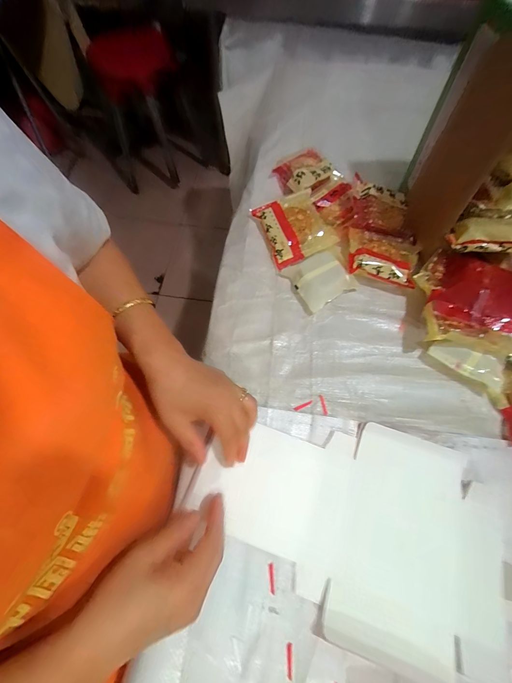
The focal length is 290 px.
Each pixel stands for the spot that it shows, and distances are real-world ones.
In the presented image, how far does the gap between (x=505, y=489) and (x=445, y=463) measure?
63 millimetres

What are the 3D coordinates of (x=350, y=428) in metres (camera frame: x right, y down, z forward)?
(0.126, 0.115, 0.389)

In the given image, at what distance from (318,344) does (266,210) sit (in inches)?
10.02

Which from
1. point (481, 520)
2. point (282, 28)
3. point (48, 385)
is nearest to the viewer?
point (48, 385)

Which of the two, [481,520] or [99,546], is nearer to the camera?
[99,546]

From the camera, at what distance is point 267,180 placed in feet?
1.892

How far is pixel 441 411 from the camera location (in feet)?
1.295

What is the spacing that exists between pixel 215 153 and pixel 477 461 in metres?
1.676

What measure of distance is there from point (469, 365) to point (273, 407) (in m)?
0.275

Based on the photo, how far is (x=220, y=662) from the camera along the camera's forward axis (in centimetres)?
29.1

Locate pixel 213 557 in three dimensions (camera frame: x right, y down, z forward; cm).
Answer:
(-3.9, 19.8, 27.0)

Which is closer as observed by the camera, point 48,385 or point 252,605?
point 48,385

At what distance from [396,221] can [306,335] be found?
0.809ft

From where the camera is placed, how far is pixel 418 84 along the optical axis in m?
0.675

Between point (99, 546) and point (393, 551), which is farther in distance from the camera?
point (393, 551)

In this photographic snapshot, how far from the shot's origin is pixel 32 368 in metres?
0.166

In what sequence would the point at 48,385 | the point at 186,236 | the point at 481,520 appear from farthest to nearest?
the point at 186,236 > the point at 481,520 > the point at 48,385

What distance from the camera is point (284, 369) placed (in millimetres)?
423

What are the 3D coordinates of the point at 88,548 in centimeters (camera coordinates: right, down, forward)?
(-14.0, 17.4, 24.6)

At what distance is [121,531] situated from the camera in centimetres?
26.9

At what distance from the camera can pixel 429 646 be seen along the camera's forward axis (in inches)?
11.27

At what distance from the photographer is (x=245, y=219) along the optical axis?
54.6 centimetres

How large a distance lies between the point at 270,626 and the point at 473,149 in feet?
2.586
